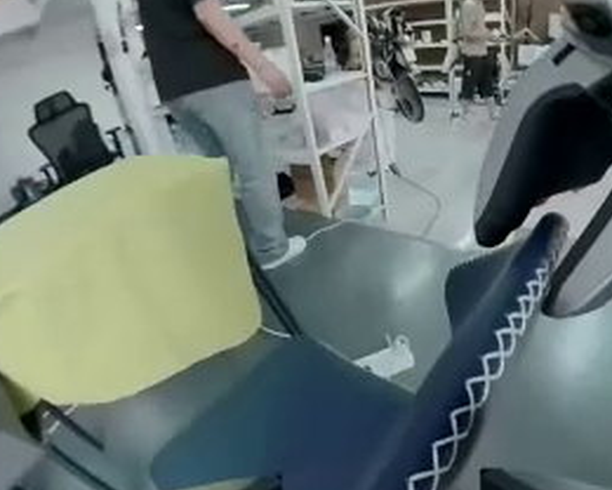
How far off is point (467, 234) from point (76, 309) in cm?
206.3

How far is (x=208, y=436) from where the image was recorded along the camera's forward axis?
1.867 feet

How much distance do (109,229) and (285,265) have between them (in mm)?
1198

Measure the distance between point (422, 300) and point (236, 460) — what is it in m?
1.028

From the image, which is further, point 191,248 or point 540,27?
point 540,27

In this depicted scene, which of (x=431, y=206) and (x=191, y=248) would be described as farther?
(x=431, y=206)

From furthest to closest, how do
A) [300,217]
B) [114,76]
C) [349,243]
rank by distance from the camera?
[114,76]
[300,217]
[349,243]

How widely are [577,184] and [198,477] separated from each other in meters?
0.627

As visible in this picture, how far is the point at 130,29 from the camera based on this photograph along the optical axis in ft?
9.271

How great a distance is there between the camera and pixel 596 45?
110mm

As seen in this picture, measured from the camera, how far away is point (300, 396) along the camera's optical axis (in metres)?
0.596

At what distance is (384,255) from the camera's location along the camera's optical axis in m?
1.695

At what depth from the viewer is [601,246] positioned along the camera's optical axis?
0.374 ft

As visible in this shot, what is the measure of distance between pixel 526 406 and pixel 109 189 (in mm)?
1299

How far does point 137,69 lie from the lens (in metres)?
2.978

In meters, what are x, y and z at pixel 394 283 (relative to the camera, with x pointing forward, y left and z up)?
(1.487, -0.376, -0.164)

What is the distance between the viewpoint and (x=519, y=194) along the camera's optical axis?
6.19 inches

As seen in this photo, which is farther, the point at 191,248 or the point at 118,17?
the point at 118,17

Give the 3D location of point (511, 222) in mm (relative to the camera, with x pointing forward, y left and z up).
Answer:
(162, -103, 14)

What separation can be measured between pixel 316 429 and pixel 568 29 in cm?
58.1

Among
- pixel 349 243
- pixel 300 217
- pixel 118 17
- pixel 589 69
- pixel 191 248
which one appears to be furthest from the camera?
pixel 118 17

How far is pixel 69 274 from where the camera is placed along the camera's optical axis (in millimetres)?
627

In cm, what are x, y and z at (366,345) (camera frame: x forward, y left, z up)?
(122.7, -20.9, -35.9)
